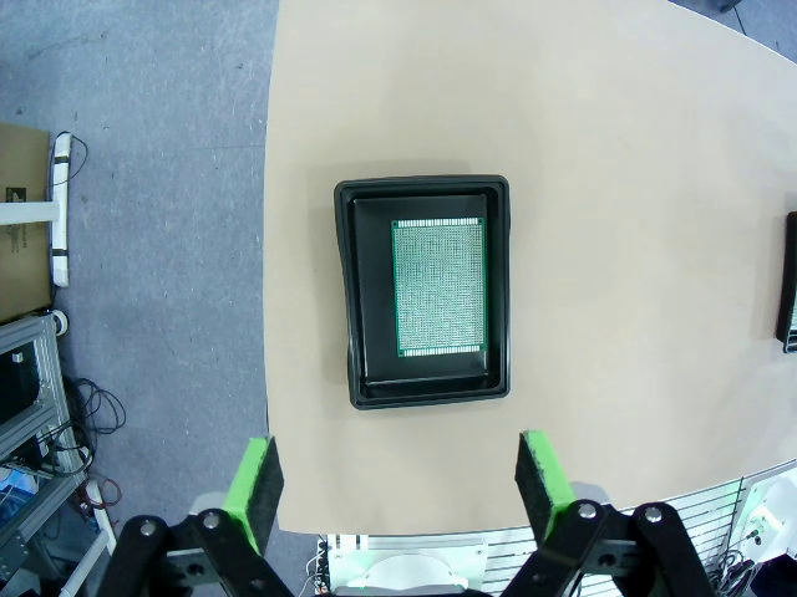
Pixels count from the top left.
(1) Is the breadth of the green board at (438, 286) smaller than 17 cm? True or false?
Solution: True
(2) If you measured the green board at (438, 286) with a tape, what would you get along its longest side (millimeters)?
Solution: 120 mm
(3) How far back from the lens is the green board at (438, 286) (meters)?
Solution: 0.39 m
